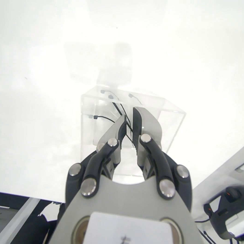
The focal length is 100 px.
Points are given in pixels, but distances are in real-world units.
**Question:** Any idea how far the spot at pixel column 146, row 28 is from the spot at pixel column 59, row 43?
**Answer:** The vector from the spot at pixel column 146, row 28 to the spot at pixel column 59, row 43 has a length of 3.4 inches.

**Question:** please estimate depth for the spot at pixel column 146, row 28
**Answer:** Looking through the camera, the spot at pixel column 146, row 28 is about 3.6 inches away.

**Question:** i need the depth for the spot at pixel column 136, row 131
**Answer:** From the viewpoint of this photo, the spot at pixel column 136, row 131 is 4.1 inches away.

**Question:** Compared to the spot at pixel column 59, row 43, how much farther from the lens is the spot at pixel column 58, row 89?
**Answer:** Taking the spot at pixel column 59, row 43 as the reference, the spot at pixel column 58, row 89 is farther away by 0.9 inches.

